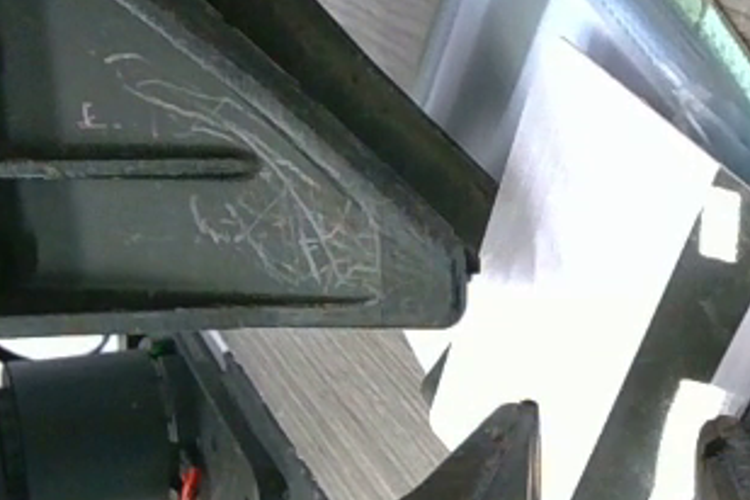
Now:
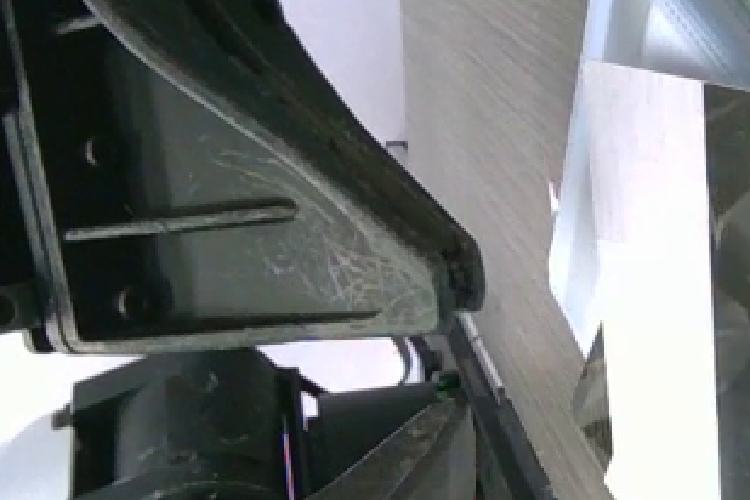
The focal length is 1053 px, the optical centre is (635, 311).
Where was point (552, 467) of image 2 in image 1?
[296, 428]
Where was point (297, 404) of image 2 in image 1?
out of view
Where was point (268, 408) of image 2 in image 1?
out of view
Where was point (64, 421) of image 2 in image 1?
out of view
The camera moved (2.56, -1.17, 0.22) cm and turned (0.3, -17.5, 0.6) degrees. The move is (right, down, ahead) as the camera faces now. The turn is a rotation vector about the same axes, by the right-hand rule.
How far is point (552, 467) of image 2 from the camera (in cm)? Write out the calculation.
In image 1: (296, 428)
Lens distortion: small
With the camera's turn undone = (296, 428) rotated by (-0.3, 17.5, -0.6) degrees = (630, 430)
Shift in x = 630 − 552 = 78 px
Pixels from centre = 630 − 635 = -5 px
Depth = (focal length × move right − pixels from centre × move ahead) ÷ shift = (1053 × 2.56 − (-5) × 0.22) ÷ 78 = (2695.68 − (-1.1)) ÷ 78 = 2696.78 ÷ 78 = 34.6 cm
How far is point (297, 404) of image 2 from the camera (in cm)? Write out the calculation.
In image 1: out of view, so can't triangulate
Depth by eye ≈ 42.3 cm
